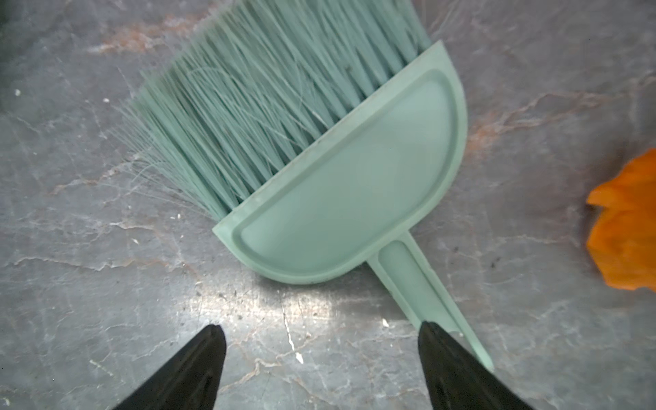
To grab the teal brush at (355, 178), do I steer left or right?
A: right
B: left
A
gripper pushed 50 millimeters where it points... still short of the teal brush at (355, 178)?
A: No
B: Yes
A
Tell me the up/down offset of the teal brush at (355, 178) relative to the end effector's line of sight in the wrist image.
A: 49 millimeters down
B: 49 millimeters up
B
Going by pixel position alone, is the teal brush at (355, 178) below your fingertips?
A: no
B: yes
A
